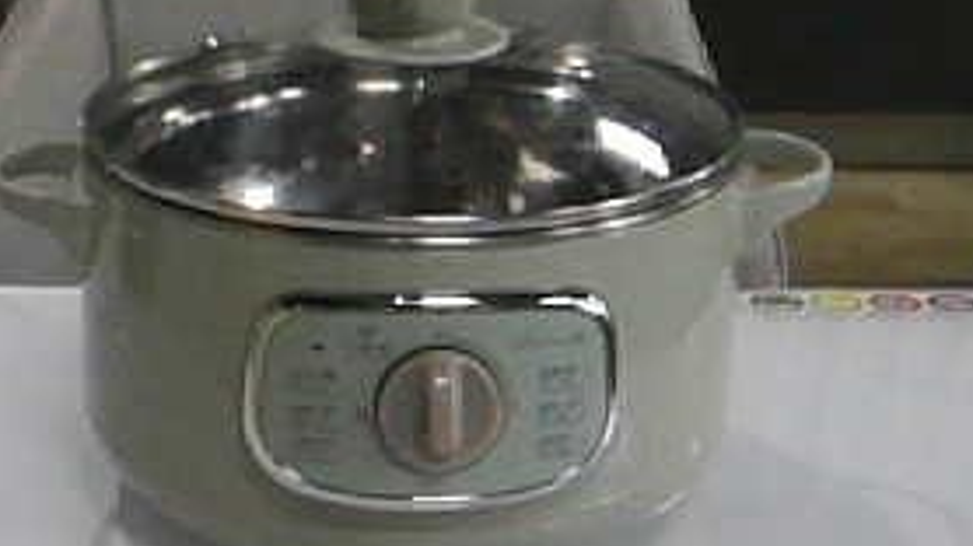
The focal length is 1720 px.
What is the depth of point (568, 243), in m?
0.532
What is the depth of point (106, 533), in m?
0.640
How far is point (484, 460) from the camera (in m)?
0.547
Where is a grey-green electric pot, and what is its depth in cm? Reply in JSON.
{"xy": [407, 253], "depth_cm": 52.5}
